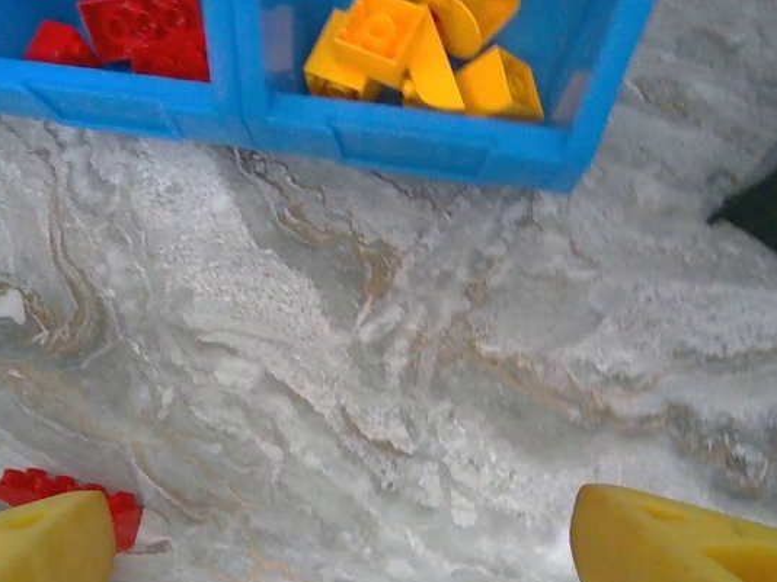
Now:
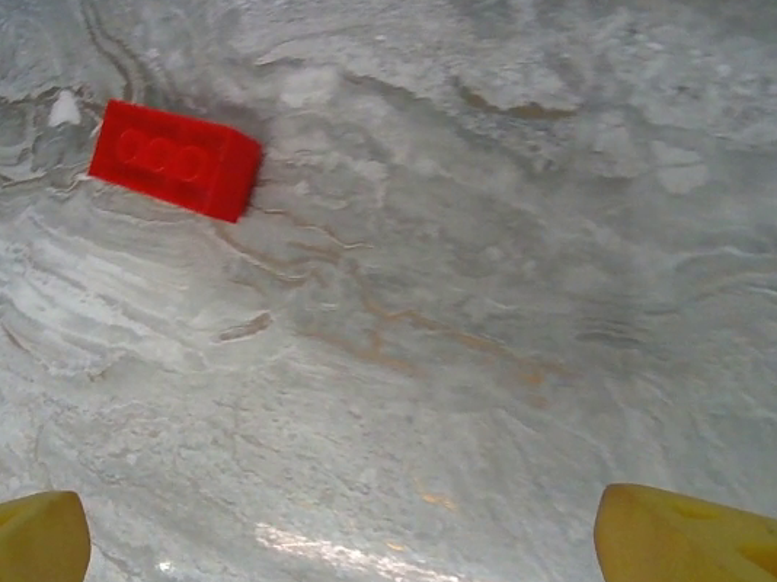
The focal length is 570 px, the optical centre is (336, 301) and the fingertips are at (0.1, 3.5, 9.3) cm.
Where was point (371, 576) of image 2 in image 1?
out of view
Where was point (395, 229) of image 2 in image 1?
[281, 500]
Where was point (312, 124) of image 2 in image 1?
[234, 402]
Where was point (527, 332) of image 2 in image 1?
out of view
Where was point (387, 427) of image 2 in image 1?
out of view
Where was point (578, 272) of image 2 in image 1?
[396, 563]
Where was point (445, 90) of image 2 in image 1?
[334, 412]
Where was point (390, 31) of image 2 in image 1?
[305, 355]
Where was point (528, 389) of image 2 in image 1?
out of view
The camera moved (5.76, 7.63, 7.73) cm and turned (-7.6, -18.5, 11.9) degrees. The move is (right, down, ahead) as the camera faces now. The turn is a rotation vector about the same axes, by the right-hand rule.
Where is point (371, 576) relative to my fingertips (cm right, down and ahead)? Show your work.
Same point in image 1: out of view, so can't triangulate
Depth ~ 18.7 cm
Right of the camera = (x - centre x) * depth / focal length = (371 - 336) * 18.7 / 570 = 1.1 cm
Down from the camera = (y - centre y) * depth / focal length = (576 - 301) * 18.7 / 570 = 9.0 cm
From the fingertips = (right, down, depth) - fingertips = (1.1, 9.0, 18.7) - (0.1, 3.5, 9.3) = (1.0, 5.5, 9.4) cm
Between the fingers? no
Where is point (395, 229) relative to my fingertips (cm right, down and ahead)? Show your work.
Same point in image 1: (281, 500)
Lens distortion: small
Corrected for the turn = (281, 500) rotated by (7.6, 18.5, -11.9) degrees = (500, 411)
Shift in y = 411 - 229 = 182 px
Pixels from centre = 411 - 301 = 110 px
Depth = (focal length * move down - pixels from centre * move ahead) / shift = (570 * 7.63 - 110 * 7.73) / 182 = (4349.1 - 850.3) / 182 = 3498.8 / 182 = 19.2 cm
Right of the camera = (x - centre x) * depth / focal length = (395 - 336) * 19.2 / 570 = 2.0 cm
Down from the camera = (y - centre y) * depth / focal length = (229 - 301) * 19.2 / 570 = -2.4 cm
From the fingertips = (right, down, depth) - fingertips = (2.0, -2.4, 19.2) - (0.1, 3.5, 9.3) = (1.9, -5.9, 9.9) cm
Between the fingers? no
